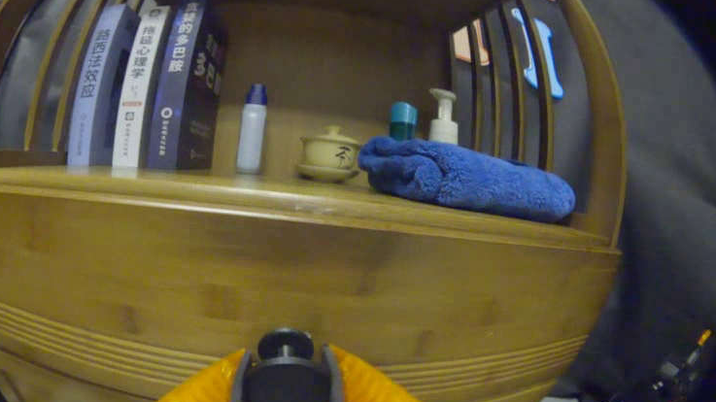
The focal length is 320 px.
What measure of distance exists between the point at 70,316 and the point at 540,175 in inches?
14.03

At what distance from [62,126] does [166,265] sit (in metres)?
0.293

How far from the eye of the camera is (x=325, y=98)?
495 mm

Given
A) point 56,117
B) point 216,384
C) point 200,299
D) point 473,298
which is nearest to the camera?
point 216,384

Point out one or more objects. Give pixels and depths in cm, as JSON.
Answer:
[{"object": "countertop", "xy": [206, 187], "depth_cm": 13.2}, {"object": "blue cap", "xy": [257, 95], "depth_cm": 38.4}, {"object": "lidded ceramic cup", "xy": [329, 154], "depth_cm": 38.9}, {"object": "folded blue towel", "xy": [467, 179], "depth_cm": 21.3}, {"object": "teal-capped bottle", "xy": [403, 119], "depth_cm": 43.2}, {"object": "pump bottle", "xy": [444, 119], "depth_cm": 45.7}]

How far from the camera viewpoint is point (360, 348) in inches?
5.64

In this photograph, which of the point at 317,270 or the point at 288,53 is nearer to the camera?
the point at 317,270

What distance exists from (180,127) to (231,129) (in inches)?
6.77

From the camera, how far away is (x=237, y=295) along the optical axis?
0.126 m

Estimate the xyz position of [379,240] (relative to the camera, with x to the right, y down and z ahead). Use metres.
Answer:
(0.010, 0.020, 0.142)

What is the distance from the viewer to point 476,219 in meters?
0.167

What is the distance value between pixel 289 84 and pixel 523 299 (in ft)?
1.537

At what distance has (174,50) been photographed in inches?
11.14

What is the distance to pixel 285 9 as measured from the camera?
462mm

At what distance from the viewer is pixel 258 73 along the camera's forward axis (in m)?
0.467

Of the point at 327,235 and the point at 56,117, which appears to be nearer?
the point at 327,235

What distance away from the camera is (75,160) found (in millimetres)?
247

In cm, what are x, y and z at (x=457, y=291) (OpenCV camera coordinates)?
(5.4, 5.2, 15.6)
